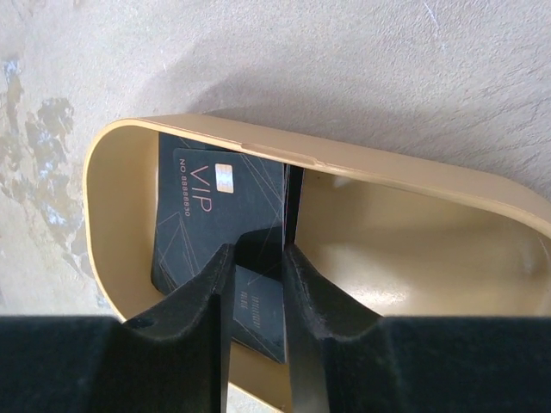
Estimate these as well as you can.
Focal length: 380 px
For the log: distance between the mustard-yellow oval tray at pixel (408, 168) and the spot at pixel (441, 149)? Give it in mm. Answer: 29 mm
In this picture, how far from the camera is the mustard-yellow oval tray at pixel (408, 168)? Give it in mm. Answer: 110 mm
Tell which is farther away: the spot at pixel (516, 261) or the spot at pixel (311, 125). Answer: The spot at pixel (311, 125)
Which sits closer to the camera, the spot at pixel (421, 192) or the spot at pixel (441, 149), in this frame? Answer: The spot at pixel (421, 192)
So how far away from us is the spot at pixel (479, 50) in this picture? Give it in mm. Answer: 118 mm
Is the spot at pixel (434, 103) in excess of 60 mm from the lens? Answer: Yes
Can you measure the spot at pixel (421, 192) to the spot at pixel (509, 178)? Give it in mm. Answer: 49 mm
